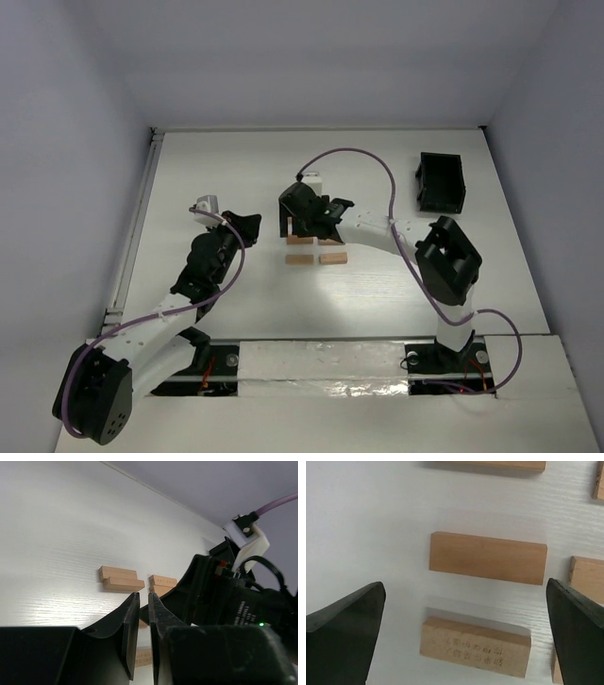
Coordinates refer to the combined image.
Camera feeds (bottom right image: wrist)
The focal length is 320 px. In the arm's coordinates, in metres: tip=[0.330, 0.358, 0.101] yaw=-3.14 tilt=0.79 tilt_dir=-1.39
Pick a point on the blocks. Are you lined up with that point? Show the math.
Blocks: pixel (488, 558)
Spot straight below the gripper: (483, 569)
Gap right in the picture ≈ 0.003 m
Gap up in the picture ≈ 0.007 m
Picture right, in the arm's axes = (cos(yaw), sin(yaw)) = (cos(-3.14), sin(-3.14)) = (-1.000, -0.002)
Picture up, in the arm's axes = (-sin(yaw), cos(yaw)) = (0.002, -1.000)
Move = gap right · picture right + gap up · picture up = 0.003 · (-1.000, -0.002) + 0.007 · (0.002, -1.000) = (-0.003, -0.007) m
New position = tip + move = (0.330, 0.358) + (-0.003, -0.007) = (0.327, 0.351) m
Length of the move = √((-0.003)² + (-0.007)²) = 0.008 m
Lined up (within 0.02 m)? 0.008 < 0.02, so yes
